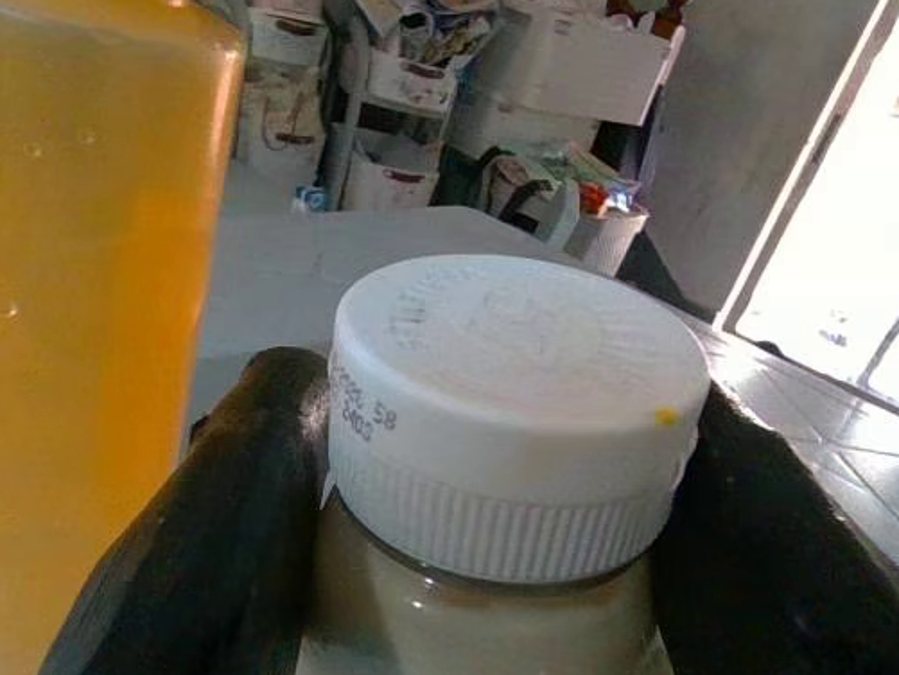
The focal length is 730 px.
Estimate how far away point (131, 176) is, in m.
0.11
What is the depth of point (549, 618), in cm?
6.7
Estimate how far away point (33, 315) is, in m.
0.11
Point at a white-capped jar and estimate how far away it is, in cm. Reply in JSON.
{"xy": [519, 397], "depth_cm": 6.1}
